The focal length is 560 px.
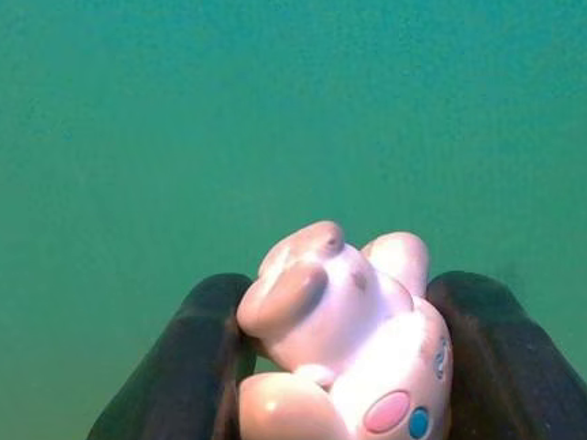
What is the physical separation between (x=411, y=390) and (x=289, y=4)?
0.094 meters

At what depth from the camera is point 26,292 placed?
0.135 m

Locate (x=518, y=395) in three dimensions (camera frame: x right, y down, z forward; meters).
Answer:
(0.026, 0.021, 0.064)

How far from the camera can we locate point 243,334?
0.082 m

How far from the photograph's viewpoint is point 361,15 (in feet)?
0.442

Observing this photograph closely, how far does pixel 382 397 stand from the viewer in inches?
2.90

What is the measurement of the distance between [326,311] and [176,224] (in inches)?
2.80

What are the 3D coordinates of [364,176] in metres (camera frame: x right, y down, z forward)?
(0.018, -0.011, 0.145)

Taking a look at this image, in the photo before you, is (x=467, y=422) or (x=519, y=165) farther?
(x=519, y=165)

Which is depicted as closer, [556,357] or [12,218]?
[556,357]

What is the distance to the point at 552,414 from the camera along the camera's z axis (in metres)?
0.061

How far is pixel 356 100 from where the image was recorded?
140mm

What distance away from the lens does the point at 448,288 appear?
9.0 cm

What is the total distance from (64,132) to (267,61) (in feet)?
0.162

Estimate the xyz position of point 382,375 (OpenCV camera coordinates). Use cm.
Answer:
(1.2, 2.1, 7.5)

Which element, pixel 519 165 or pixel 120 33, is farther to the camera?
pixel 519 165

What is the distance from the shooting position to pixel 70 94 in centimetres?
12.5

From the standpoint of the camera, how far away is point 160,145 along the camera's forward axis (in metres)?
0.132

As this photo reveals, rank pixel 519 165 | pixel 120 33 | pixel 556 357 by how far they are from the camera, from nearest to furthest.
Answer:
pixel 556 357
pixel 120 33
pixel 519 165

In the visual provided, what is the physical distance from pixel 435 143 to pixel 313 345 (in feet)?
0.286

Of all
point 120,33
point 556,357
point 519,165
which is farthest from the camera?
point 519,165

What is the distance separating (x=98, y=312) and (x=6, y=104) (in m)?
0.054

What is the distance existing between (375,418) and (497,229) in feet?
0.330
